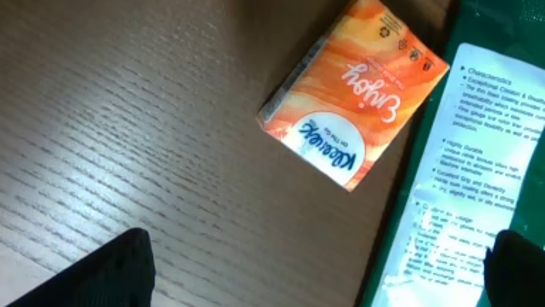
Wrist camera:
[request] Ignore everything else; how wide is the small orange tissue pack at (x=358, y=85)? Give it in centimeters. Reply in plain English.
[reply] To fit around the small orange tissue pack at (x=358, y=85), the fingers should spread 7.3 centimeters.
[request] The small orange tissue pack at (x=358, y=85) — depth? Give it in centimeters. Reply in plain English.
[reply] From the viewpoint of this photo, the small orange tissue pack at (x=358, y=85) is 20.2 centimeters away.
